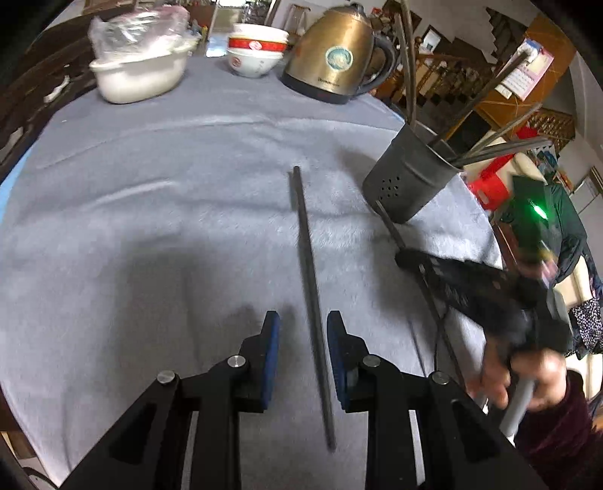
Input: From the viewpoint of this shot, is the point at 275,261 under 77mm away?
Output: No.
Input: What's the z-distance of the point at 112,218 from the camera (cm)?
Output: Roughly 14.1cm.
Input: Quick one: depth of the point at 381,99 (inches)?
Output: Roughly 96.6in.
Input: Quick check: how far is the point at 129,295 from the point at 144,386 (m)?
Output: Roughly 0.062m.
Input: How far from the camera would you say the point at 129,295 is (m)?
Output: Roughly 0.125m.
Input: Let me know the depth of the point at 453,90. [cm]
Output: Roughly 215.3cm.
